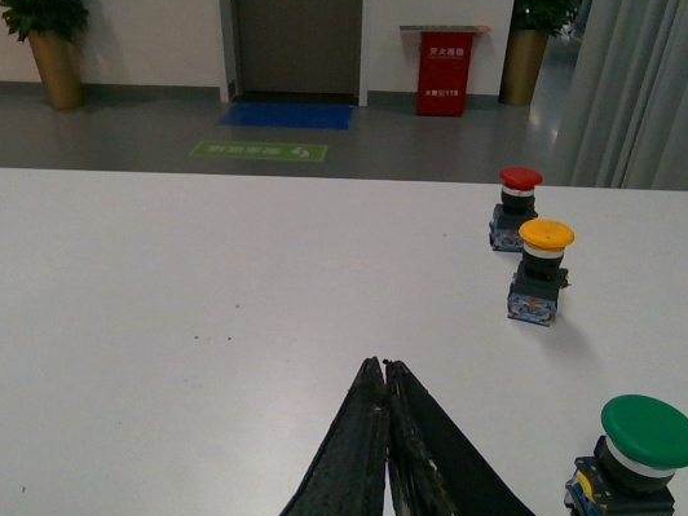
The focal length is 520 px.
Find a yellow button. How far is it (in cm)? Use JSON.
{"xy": [548, 234], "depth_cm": 36.3}
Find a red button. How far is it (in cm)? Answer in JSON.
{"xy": [523, 179], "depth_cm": 46.0}
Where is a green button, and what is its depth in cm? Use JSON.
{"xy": [648, 431], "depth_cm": 20.9}
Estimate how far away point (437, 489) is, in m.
0.066
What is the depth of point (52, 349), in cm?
36.8
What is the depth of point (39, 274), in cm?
45.3
